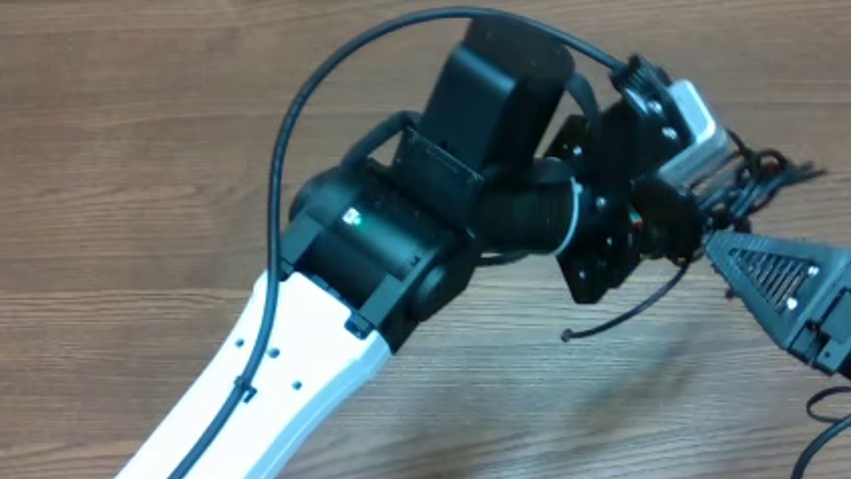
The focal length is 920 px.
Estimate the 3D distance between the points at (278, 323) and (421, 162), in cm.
11.0
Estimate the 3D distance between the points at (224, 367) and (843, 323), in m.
0.36
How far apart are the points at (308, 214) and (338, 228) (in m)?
0.02
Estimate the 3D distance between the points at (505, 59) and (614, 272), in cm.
14.9
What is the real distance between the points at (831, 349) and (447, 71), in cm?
26.7
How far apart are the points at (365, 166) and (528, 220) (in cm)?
9.5
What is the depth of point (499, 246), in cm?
51.0
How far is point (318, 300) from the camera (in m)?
0.42
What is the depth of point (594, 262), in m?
0.53
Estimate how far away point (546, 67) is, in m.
0.44
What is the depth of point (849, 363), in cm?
54.1
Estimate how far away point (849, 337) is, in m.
0.51
